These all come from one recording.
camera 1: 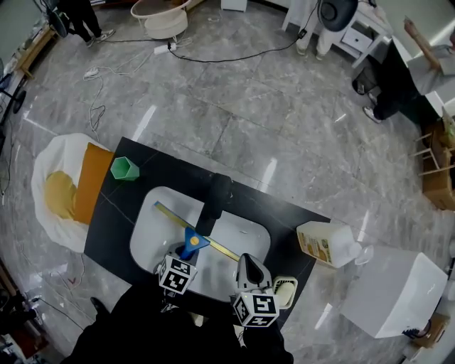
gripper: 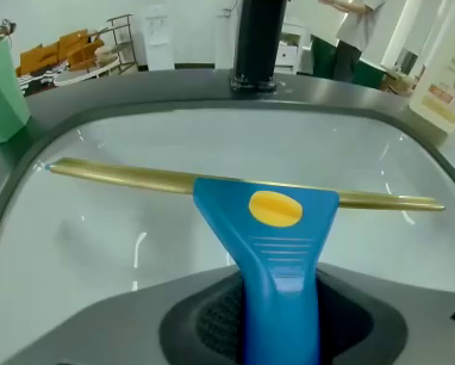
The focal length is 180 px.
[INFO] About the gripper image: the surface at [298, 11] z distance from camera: 1.739 metres
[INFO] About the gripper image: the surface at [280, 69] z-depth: 1.949 metres
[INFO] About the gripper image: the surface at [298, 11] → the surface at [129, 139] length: 2.928 metres
